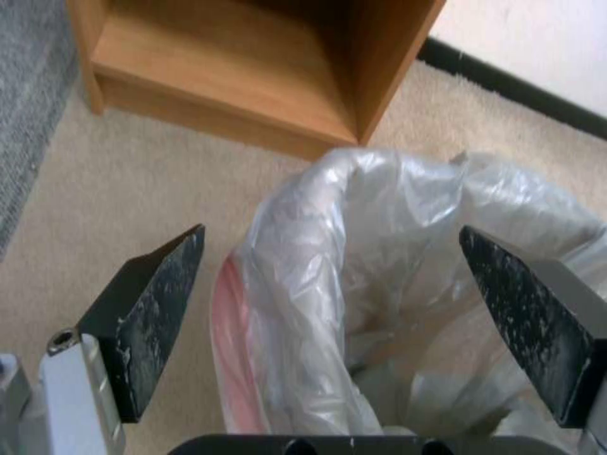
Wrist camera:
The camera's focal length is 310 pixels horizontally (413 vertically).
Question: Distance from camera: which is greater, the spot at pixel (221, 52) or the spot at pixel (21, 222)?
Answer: the spot at pixel (221, 52)

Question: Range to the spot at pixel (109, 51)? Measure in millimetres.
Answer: about 388 millimeters

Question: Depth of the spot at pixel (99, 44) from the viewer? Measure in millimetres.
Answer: about 386 millimeters

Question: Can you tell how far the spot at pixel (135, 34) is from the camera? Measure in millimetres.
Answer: about 413 millimeters

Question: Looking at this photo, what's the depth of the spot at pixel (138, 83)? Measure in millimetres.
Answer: about 396 millimeters

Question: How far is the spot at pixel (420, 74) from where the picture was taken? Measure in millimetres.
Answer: about 782 millimeters

